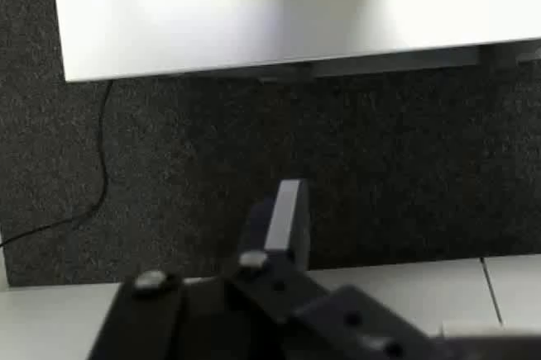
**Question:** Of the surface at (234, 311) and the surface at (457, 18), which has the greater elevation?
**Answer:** The surface at (234, 311) is higher.

